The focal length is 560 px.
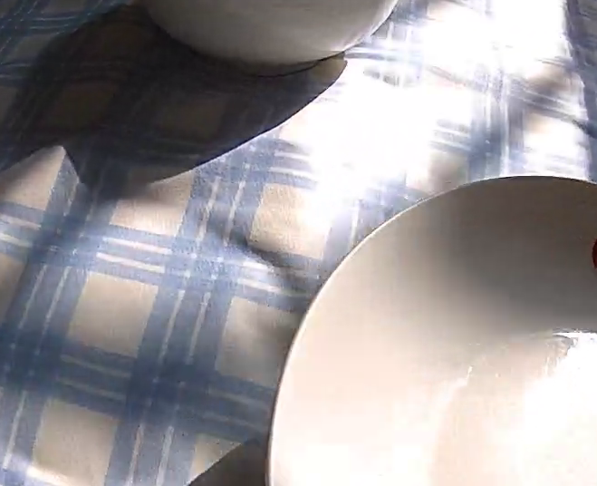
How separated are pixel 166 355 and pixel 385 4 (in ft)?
0.589

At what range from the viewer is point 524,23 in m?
0.343

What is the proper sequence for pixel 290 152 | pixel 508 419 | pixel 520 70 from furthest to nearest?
pixel 520 70 > pixel 290 152 > pixel 508 419

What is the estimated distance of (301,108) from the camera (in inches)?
10.11

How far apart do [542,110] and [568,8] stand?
15.6 centimetres

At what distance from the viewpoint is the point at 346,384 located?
12.8cm

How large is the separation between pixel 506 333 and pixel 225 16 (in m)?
0.165

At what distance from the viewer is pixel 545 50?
0.327 m

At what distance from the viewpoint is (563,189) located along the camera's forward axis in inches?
6.41

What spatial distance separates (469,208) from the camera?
0.522 feet

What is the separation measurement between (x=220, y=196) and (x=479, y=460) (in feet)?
0.465

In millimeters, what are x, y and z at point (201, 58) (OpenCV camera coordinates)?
(-49, -95, 271)

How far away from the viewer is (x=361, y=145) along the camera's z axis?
250 millimetres

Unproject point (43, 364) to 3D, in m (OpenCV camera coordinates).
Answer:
(-0.092, 0.039, 0.184)

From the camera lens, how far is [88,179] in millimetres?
224

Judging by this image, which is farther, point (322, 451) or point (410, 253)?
point (410, 253)

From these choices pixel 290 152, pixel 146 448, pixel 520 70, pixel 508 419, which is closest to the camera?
pixel 508 419

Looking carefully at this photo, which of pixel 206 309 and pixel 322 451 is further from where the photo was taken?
pixel 206 309

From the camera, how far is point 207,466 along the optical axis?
173 millimetres

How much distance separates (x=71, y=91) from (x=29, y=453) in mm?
174

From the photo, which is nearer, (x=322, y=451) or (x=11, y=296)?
(x=322, y=451)

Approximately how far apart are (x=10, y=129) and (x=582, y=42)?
35.6 centimetres

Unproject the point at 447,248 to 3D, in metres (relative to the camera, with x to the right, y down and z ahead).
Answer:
(0.042, 0.001, 0.157)
